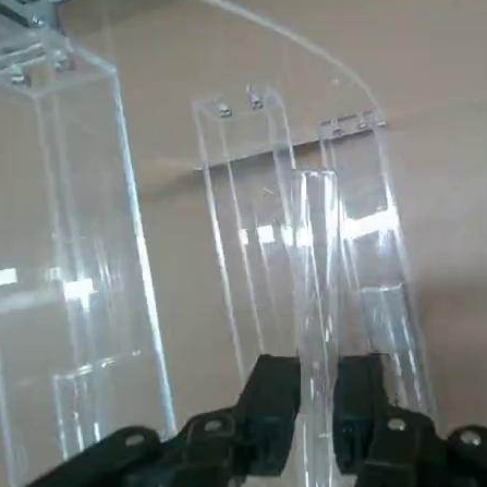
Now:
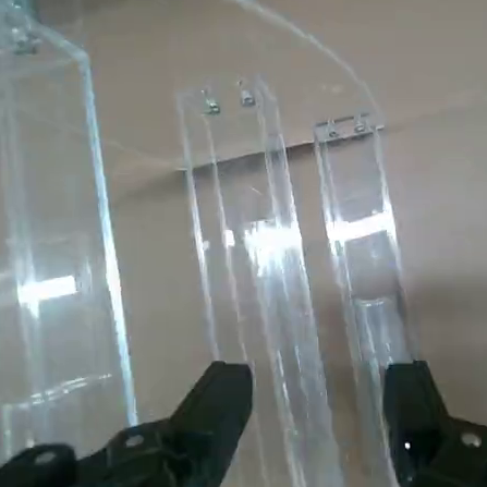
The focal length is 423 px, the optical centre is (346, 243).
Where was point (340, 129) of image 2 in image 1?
[344, 126]
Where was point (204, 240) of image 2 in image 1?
[222, 235]
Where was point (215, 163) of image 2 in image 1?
[228, 163]
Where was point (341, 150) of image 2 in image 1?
[346, 146]
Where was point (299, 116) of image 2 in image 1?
[306, 116]
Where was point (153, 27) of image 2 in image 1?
[169, 36]
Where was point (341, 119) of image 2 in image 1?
[344, 117]
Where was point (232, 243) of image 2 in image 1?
[247, 240]
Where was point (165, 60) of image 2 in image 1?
[180, 67]
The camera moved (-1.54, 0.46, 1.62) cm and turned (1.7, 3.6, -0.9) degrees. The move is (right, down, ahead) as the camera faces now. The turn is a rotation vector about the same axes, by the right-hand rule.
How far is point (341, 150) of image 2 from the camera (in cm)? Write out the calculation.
Same point in image 1: (346, 146)
Lens distortion: small
Corrected for the turn = (346, 146) rotated by (-1.7, -3.6, 0.9) degrees = (321, 159)
Disparity in x = 321 − 341 = -20 px
Pixels from centre = 321 − 346 = -25 px
Depth = (focal length × move right − pixels from centre × move ahead) / disparity = (423 × (-1.54) − (-25) × 1.62) / (-20) = (-651.42 − (-40.5)) / (-20) = -610.92 / (-20) = 30.5 cm
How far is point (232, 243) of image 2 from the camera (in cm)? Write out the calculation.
Same point in image 1: (247, 240)
Lens distortion: small
Corrected for the turn = (247, 240) rotated by (-1.7, -3.6, 0.9) degrees = (218, 251)
Disparity in x = 218 − 232 = -14 px
Pixels from centre = 218 − 346 = -128 px
Depth = (focal length × move right − pixels from centre × move ahead) / disparity = (423 × (-1.54) − (-128) × 1.62) / (-14) = (-651.42 − (-207.36)) / (-14) = -444.06 / (-14) = 31.7 cm
